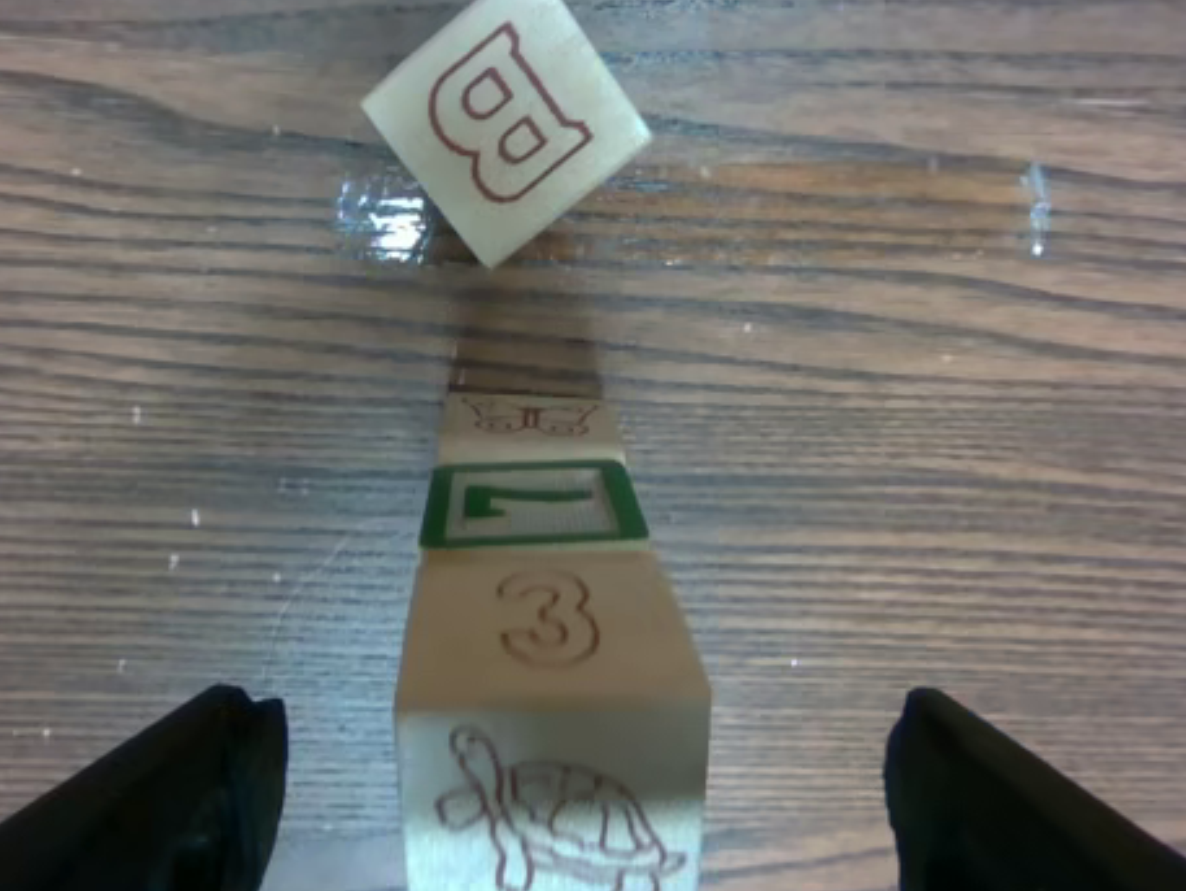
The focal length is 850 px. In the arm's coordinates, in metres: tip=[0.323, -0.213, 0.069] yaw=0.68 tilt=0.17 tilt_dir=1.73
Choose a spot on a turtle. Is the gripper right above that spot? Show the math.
Turtle: at (567, 822)
Going straight down, the gripper lands at: (547, 736)
Error right in the picture ≈ 0.001 m
Error up in the picture ≈ 0.000 m
Picture right, in the arm's axes = (cos(yaw), sin(yaw)) = (cos(0.68), sin(0.68)) = (0.778, 0.629)
Picture up, in the arm's axes = (-sin(yaw), cos(yaw)) = (-0.629, 0.778)
Move = error right × picture right + error up × picture up = 0.001 × (0.778, 0.629) + 0.000 × (-0.629, 0.778) = (0.001, 0.001) m
New position = tip + move = (0.323, -0.213) + (0.001, 0.001) = (0.324, -0.212) m
Distance to move = √(0.001² + 0.001²) = 0.001 m
Lined up (within 0.02 m)? 0.001 < 0.02, so yes
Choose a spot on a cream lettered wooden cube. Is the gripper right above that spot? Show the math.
Cream lettered wooden cube: at (504, 115)
Going straight down, the gripper lands at: (547, 736)
Error right in the picture ≈ -0.003 m
Error up in the picture ≈ 0.068 m
Picture right, in the arm's axes = (cos(yaw), sin(yaw)) = (cos(0.68), sin(0.68)) = (0.778, 0.629)
Picture up, in the arm's axes = (-sin(yaw), cos(yaw)) = (-0.629, 0.778)
Move = error right × picture right + error up × picture up = -0.003 × (0.778, 0.629) + 0.068 × (-0.629, 0.778) = (-0.045, 0.051) m
New position = tip + move = (0.323, -0.213) + (-0.045, 0.051) = (0.278, -0.162) m
Distance to move = √((-0.045)² + 0.051²) = 0.068 m
Lined up (within 0.02 m)? 0.068 ≥ 0.02, so no
